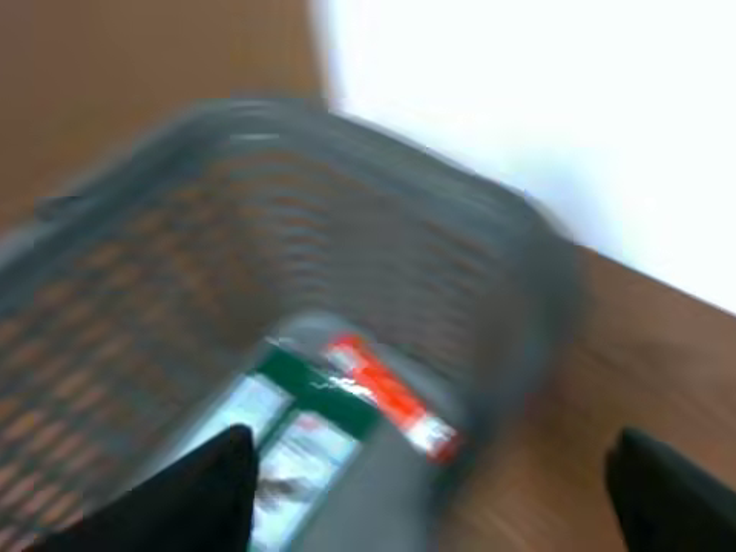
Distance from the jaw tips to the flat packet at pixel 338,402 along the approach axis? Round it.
About 12in.

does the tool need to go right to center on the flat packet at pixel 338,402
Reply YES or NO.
NO.

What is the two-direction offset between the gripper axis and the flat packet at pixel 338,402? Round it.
3in to the left / 10in down.

